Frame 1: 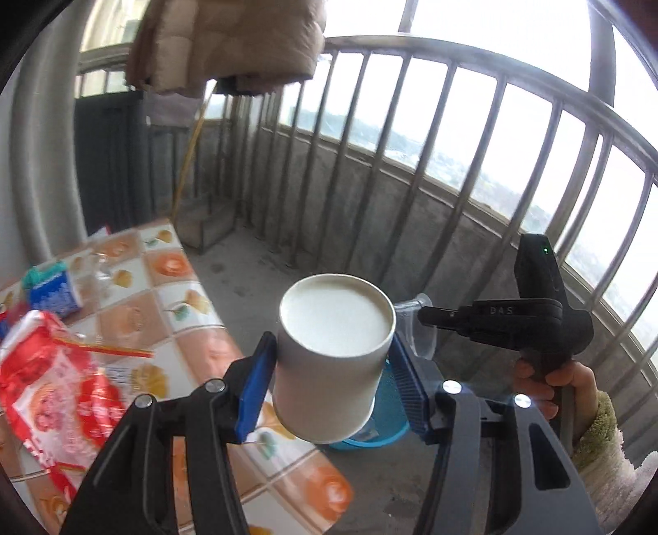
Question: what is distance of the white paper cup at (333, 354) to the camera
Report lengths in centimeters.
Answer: 9.3 cm

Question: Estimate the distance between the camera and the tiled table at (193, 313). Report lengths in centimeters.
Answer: 29.5 cm

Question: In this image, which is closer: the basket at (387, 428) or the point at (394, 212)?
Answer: The basket at (387, 428)

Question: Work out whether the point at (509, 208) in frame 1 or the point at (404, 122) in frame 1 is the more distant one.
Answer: The point at (404, 122) in frame 1

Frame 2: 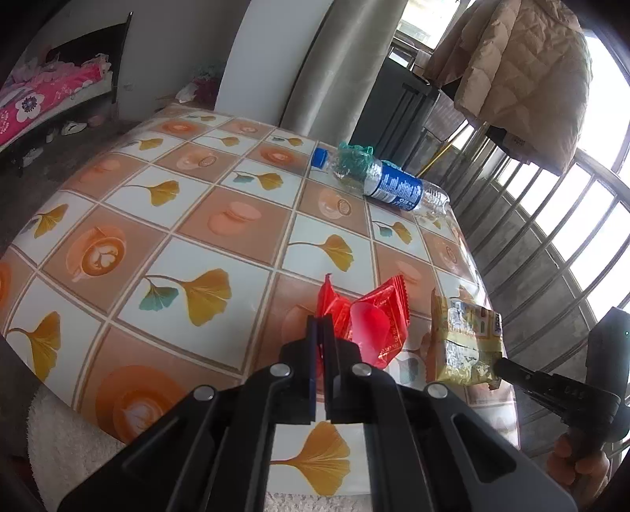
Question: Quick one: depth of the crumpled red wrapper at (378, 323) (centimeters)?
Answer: 15.4 cm

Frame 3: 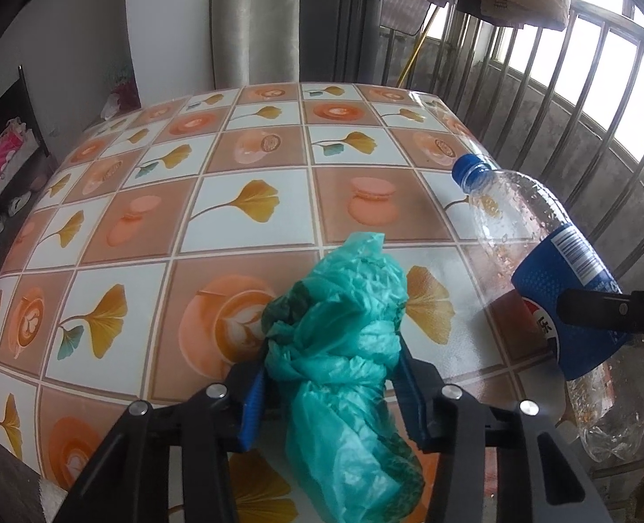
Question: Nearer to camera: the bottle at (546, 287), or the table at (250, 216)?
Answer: The bottle

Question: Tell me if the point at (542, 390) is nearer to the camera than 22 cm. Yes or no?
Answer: Yes

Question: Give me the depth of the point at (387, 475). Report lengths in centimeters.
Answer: 5.7 cm

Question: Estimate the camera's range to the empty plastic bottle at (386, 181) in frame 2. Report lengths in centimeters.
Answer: 32.6 cm

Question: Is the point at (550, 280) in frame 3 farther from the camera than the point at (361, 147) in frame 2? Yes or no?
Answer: No

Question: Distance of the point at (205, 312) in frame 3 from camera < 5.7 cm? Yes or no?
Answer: No

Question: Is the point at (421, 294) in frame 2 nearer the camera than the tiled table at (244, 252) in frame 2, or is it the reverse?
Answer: The tiled table at (244, 252) in frame 2

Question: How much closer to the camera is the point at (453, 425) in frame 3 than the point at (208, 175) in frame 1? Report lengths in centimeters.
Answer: 133.0 cm

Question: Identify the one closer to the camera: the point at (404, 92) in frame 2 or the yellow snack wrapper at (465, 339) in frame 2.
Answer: The yellow snack wrapper at (465, 339) in frame 2

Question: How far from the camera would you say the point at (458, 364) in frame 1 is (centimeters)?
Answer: 82.4 cm

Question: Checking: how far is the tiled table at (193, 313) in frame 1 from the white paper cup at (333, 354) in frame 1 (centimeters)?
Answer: 27.0 cm

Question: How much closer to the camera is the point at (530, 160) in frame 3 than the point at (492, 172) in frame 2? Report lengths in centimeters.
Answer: 28.6 cm

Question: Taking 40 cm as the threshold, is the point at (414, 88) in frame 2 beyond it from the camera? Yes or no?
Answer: Yes

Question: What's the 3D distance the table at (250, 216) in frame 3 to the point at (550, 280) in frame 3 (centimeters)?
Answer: 19.7 cm

